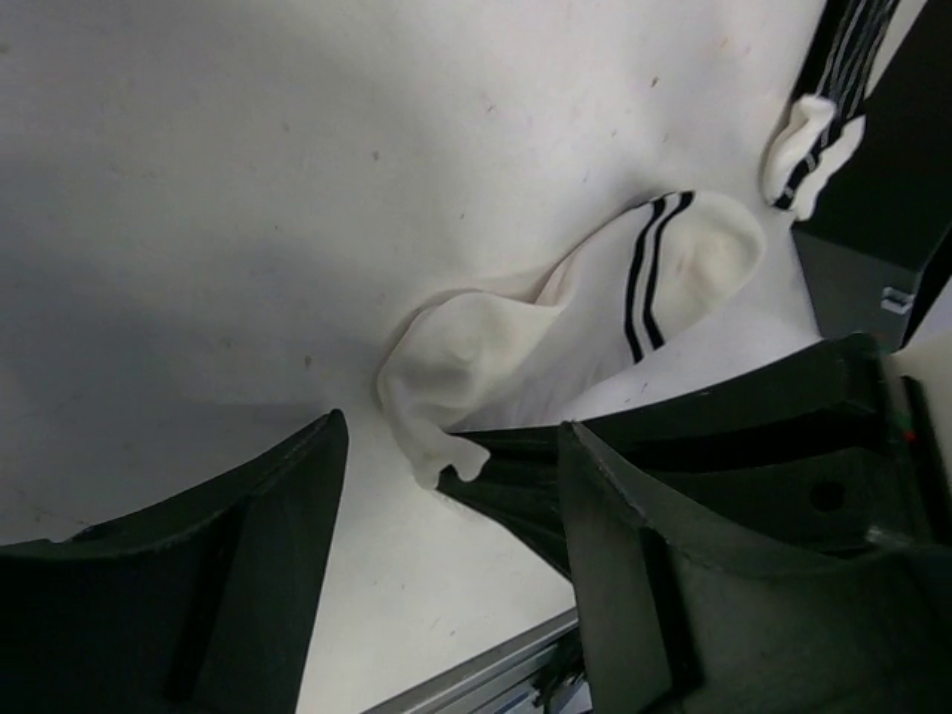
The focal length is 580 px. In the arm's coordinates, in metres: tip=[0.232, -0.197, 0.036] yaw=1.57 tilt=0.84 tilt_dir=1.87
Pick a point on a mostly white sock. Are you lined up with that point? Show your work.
Mostly white sock: at (821, 134)
Where the gripper would land if lowered straight down: (386, 384)
Error right in the picture ≈ 0.273 m
Error up in the picture ≈ 0.016 m
Picture right, in the arm's axes = (cos(yaw), sin(yaw)) = (cos(1.57), sin(1.57)) = (0.001, 1.000)
Picture up, in the arm's axes = (-sin(yaw), cos(yaw)) = (-1.000, 0.001)
Move = error right · picture right + error up · picture up = 0.273 · (0.001, 1.000) + 0.016 · (-1.000, 0.001) = (-0.016, 0.273) m
Target = tip + move = (0.232, -0.197) + (-0.016, 0.273) = (0.216, 0.076) m
Distance to move = √((-0.016)² + 0.273²) = 0.273 m
Lined up (within 0.02 m)? 0.273 ≥ 0.02, so no
